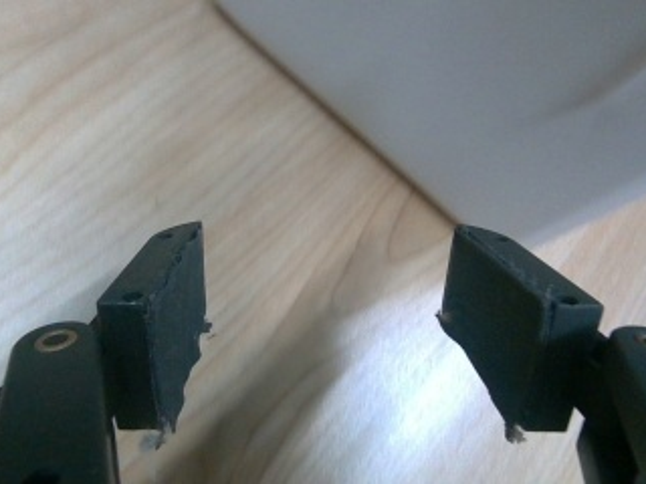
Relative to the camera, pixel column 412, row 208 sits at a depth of 15.9 centimeters.
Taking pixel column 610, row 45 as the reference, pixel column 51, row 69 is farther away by 4.0 centimeters.
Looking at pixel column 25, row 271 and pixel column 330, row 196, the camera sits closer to pixel column 25, row 271.
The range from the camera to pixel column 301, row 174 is 15.1 centimeters.
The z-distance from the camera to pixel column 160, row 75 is 15.0 centimeters.
